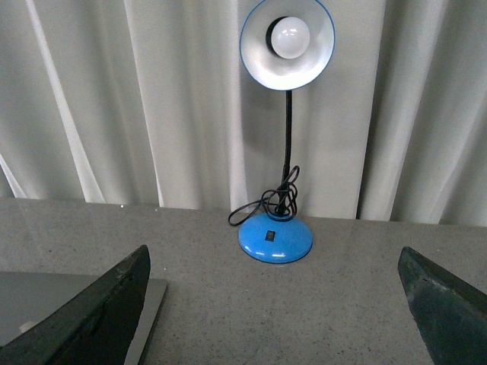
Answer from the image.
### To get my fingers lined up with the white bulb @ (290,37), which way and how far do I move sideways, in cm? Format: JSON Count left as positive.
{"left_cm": -4.7}

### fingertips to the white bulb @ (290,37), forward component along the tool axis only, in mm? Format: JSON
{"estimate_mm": 336}

